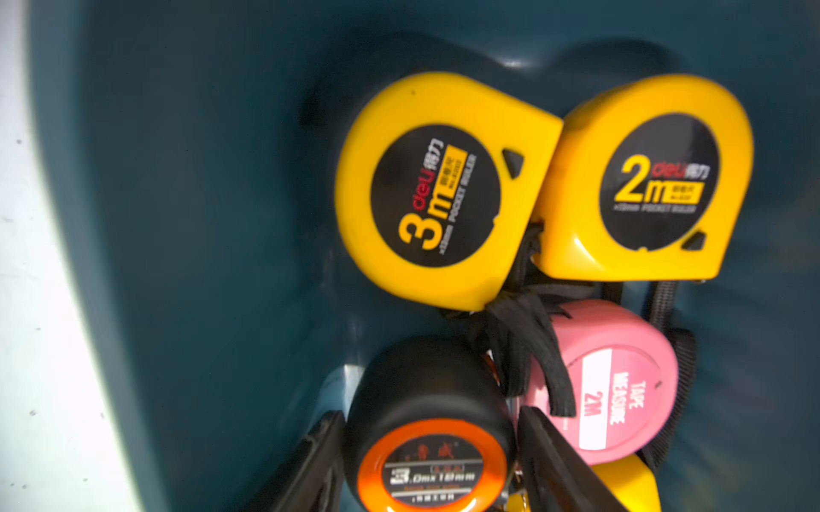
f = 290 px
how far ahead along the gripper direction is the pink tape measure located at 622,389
0.008 meters.
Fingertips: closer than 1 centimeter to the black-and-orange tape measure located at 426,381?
No.
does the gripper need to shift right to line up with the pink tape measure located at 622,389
Yes.
